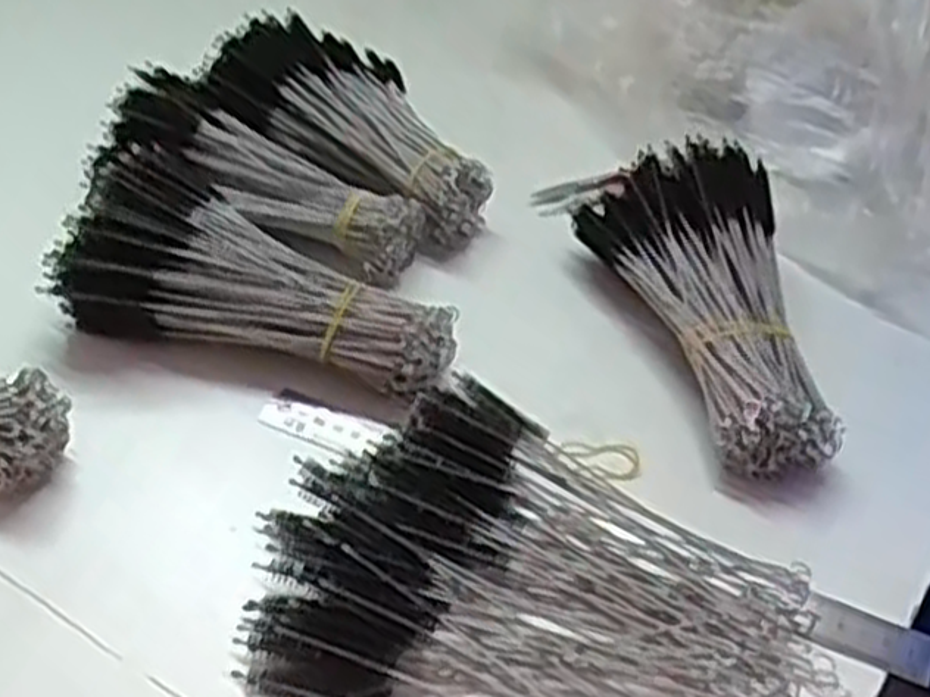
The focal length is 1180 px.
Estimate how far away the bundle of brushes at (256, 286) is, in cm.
61.3
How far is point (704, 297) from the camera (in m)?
0.593
